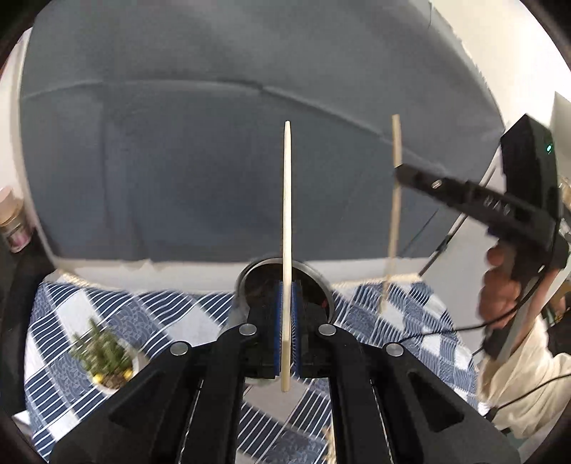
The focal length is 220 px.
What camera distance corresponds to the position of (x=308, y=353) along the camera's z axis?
6.7 cm

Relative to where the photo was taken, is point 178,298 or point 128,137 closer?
point 128,137

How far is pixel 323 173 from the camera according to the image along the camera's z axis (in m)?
0.333

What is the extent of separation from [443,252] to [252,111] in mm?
898

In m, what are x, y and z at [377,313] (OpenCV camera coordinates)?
(0.206, 0.178, 0.429)

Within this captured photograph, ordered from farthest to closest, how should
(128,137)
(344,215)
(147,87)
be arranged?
(344,215) > (128,137) > (147,87)

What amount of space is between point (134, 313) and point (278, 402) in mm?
247

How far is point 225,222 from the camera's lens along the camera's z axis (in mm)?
338

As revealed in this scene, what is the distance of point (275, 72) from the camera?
21.1cm

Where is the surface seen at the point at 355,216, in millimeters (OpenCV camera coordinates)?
(146, -32, 426)

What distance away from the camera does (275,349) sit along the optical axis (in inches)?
2.76

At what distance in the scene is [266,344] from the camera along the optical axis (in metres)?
0.073

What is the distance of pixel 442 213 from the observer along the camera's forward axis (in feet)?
1.813

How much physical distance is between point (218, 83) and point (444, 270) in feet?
3.186

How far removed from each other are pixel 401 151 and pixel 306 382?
425 millimetres

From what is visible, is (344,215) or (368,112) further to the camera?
(344,215)

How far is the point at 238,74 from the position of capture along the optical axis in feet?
0.662

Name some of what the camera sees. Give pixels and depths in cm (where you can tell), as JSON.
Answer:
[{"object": "pale wooden chopstick", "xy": [286, 221]}, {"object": "blue-and-white patterned cloth", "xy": [168, 314], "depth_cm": 28.7}]
